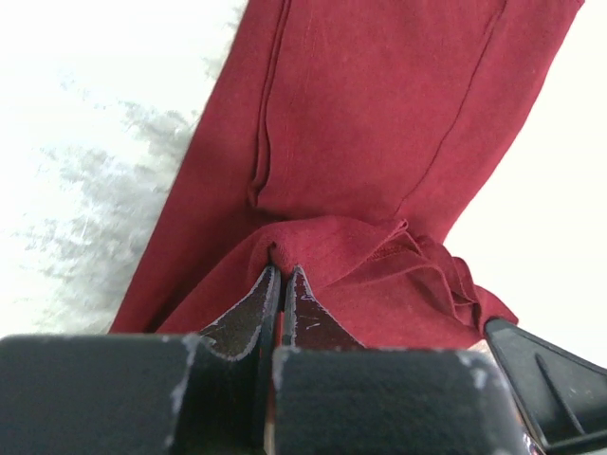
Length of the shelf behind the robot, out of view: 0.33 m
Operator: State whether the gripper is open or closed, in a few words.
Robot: Closed, or nearly so.
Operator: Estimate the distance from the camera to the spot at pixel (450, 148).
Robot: 287 mm, roughly.
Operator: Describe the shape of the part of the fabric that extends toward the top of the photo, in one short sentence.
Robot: It is a broad, flat strip with roughly straight sides.
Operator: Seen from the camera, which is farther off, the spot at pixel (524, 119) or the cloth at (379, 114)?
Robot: Probably the spot at pixel (524, 119).
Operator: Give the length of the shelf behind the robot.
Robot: 0.33 m
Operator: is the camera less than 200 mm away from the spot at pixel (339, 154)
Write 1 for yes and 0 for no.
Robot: 0
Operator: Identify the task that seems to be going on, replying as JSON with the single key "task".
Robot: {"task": "folding or manipulating a cloth"}
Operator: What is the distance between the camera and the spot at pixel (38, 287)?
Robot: Close to 173 mm.
